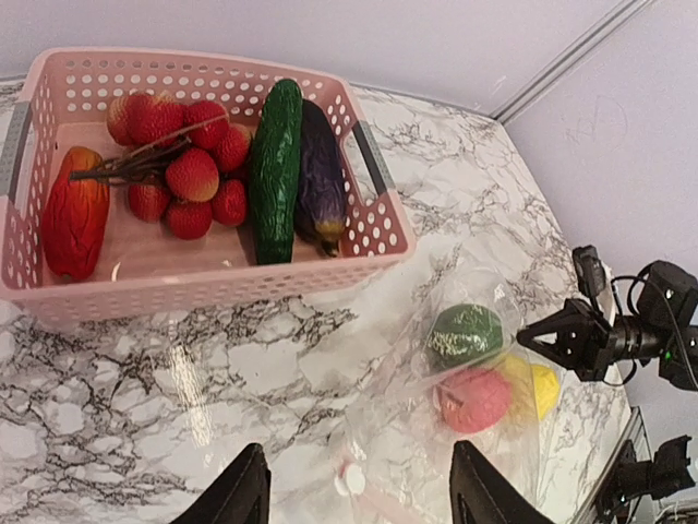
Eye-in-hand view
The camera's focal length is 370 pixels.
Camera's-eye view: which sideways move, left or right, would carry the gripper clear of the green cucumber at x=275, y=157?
Right.
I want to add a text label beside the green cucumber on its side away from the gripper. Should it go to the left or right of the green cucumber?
Left.
